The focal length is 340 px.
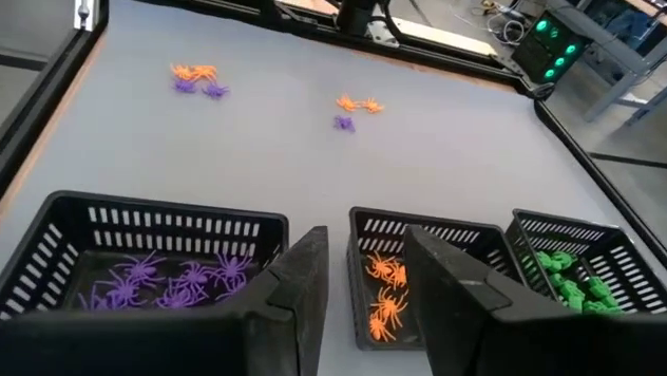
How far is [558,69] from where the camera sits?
3171mm

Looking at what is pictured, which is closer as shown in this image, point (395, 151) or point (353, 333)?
point (353, 333)

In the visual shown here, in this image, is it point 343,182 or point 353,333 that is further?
point 343,182

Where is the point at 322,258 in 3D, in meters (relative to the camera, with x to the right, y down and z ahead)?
(-0.003, 0.017, 0.082)

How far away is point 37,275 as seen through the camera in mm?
206

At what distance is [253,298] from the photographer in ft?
0.202

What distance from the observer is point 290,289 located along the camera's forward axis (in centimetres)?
6.5

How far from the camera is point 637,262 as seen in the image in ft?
1.189

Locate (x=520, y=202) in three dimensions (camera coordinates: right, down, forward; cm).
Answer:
(25.0, 1.9, 45.5)

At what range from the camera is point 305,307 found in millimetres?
64

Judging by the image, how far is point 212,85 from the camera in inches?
16.70

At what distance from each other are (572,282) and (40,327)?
0.446 meters

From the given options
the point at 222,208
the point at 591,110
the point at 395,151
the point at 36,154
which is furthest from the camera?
the point at 591,110

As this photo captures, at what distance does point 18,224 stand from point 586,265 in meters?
0.558

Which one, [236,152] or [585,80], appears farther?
[585,80]

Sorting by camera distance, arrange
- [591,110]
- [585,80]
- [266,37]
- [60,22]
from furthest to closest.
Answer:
1. [585,80]
2. [591,110]
3. [60,22]
4. [266,37]

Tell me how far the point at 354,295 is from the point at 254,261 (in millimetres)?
86

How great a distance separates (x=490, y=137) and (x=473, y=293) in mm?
533

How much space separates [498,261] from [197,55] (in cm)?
43.8

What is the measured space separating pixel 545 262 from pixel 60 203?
1.447 feet

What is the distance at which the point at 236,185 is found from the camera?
338 mm

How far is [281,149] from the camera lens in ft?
1.276

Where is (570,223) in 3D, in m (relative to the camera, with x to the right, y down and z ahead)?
(0.256, 0.038, 0.368)
